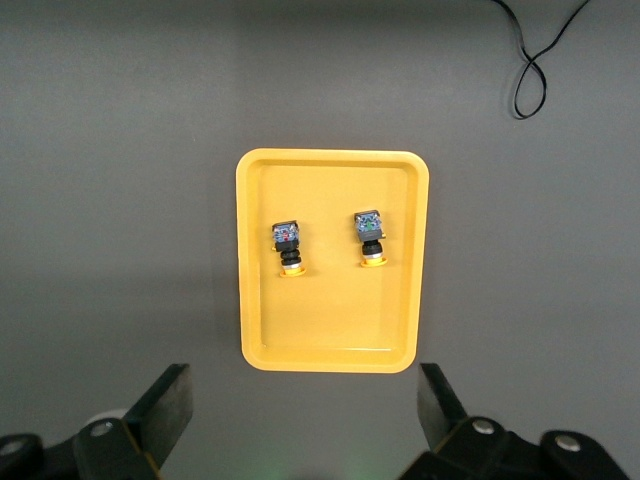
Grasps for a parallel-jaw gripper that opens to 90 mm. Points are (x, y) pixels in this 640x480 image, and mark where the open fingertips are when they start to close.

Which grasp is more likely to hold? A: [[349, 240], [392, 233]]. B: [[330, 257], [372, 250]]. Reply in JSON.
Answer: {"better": "A", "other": "finger_hits_object"}

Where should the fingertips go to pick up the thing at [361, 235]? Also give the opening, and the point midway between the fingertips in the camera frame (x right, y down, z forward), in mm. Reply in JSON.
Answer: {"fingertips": [[351, 239], [390, 233]], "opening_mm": 58, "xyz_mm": [70, -7, 568]}

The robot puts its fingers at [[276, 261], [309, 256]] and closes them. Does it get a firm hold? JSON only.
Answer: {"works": true}

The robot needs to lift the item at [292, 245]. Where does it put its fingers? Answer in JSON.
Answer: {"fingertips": [[271, 249], [307, 244]]}

